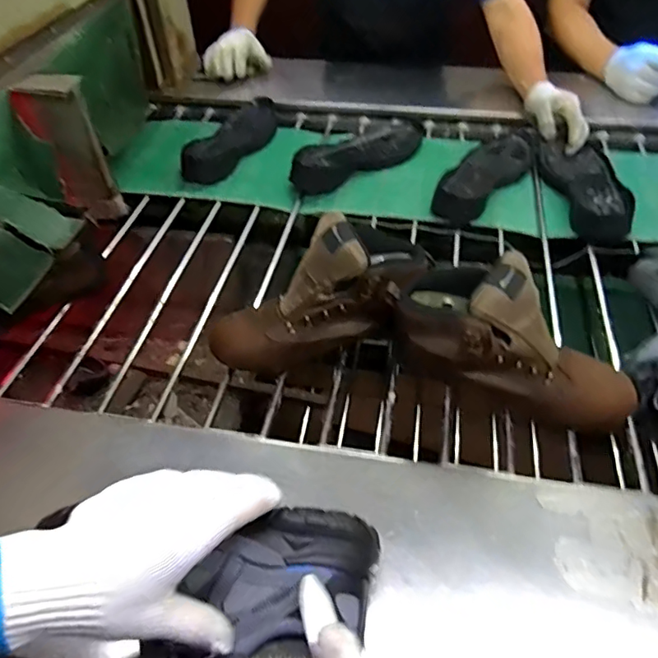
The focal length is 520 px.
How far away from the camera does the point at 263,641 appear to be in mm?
389

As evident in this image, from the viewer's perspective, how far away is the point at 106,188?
847 millimetres

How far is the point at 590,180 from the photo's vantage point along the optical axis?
0.908 meters

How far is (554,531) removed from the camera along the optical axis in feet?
1.628

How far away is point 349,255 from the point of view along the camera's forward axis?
58.0 centimetres

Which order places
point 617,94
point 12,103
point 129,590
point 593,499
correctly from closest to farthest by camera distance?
point 129,590, point 593,499, point 12,103, point 617,94

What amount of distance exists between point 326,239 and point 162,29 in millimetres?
771

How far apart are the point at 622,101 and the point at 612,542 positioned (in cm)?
98.1

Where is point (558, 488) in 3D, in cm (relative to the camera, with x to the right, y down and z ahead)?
(23.4, 16.2, 52.8)

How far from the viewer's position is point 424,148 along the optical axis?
1.024m

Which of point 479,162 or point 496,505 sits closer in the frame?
point 496,505

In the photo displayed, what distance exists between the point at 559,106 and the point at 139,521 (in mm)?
980

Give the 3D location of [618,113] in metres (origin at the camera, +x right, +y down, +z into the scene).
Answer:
(0.605, -0.450, 1.083)

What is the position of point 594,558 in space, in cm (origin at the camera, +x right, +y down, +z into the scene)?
(24.6, 21.2, 48.1)

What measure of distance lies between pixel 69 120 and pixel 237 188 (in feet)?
0.952

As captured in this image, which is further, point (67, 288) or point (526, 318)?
point (67, 288)

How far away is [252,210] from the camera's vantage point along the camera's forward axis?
0.913 meters

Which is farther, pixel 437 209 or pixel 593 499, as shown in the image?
pixel 437 209

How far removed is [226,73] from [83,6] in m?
0.330

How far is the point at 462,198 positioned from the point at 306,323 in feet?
1.345

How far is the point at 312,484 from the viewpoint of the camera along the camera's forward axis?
0.542 meters

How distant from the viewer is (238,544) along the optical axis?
0.407 meters

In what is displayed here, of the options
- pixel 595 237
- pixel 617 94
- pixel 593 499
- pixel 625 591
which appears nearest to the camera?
pixel 625 591
